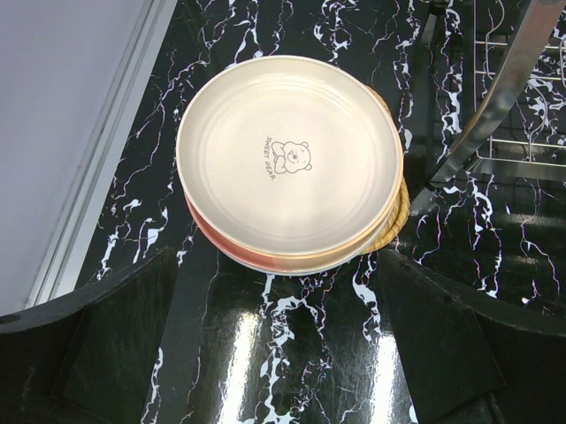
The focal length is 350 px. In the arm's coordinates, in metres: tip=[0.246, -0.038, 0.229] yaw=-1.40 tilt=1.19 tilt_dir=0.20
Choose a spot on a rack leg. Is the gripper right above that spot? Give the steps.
Rack leg: pixel (495, 97)
Where the gripper would land: (299, 302)
Offset right in the picture ≈ 0.150 m
Offset up in the picture ≈ 0.132 m
Picture right, in the arm's axes = (cos(yaw), sin(yaw)) = (cos(-1.40), sin(-1.40)) = (0.170, -0.985)
Picture up, in the arm's axes = (-sin(yaw), cos(yaw)) = (0.985, 0.170)
Move = offset right × picture right + offset up × picture up = 0.150 × (0.170, -0.985) + 0.132 × (0.985, 0.170) = (0.156, -0.125) m
Target = tip + move = (0.246, -0.038) + (0.156, -0.125) = (0.402, -0.163) m
Length of the move = √(0.156² + (-0.125)²) = 0.200 m
Lined up (within 0.02 m)? 0.200 ≥ 0.02, so no
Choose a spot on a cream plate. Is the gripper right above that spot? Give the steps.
Cream plate: pixel (288, 163)
Where the gripper would land: (299, 302)
Offset right in the picture ≈ -0.006 m
Offset up in the picture ≈ 0.120 m
Picture right, in the arm's axes = (cos(yaw), sin(yaw)) = (cos(-1.40), sin(-1.40)) = (0.170, -0.985)
Picture up, in the arm's axes = (-sin(yaw), cos(yaw)) = (0.985, 0.170)
Move = offset right × picture right + offset up × picture up = -0.006 × (0.170, -0.985) + 0.120 × (0.985, 0.170) = (0.117, 0.026) m
Target = tip + move = (0.246, -0.038) + (0.117, 0.026) = (0.363, -0.012) m
Length of the move = √(0.117² + 0.026²) = 0.120 m
Lined up (within 0.02 m)? 0.120 ≥ 0.02, so no
